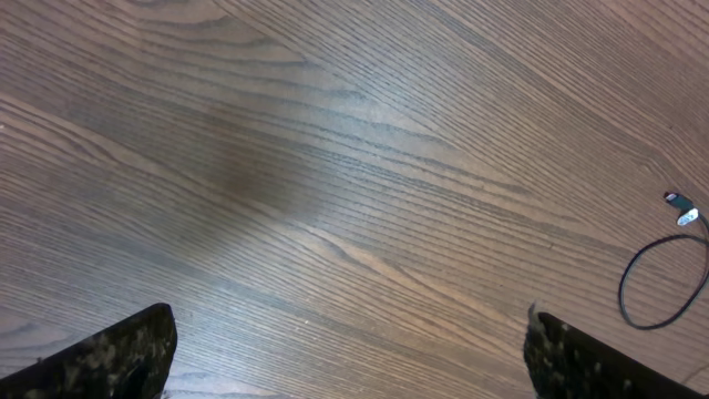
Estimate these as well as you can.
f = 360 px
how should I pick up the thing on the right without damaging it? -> Grip it gently by the solid end piece rather than tugging on the thin cord.
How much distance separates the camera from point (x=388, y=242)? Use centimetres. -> 33.0
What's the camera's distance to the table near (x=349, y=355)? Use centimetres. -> 34.9
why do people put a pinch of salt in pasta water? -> to season the pasta
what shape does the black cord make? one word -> loop
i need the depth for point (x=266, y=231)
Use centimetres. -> 30.5
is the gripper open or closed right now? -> wide open
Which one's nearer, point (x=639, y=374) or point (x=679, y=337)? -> point (x=639, y=374)
